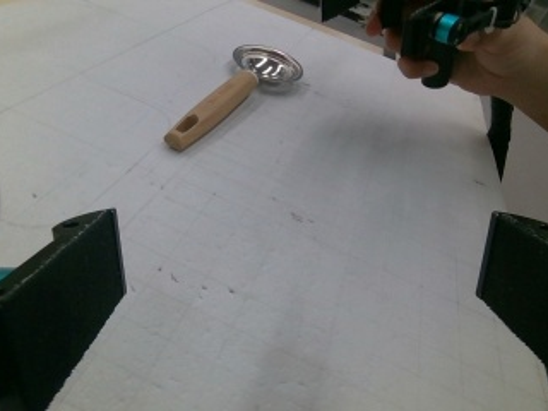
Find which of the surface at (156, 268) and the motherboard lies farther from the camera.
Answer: Not in the image.
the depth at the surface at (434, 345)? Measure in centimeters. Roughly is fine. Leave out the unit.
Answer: 21
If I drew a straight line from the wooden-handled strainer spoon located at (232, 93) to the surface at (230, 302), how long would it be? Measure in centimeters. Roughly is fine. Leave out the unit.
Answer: 18
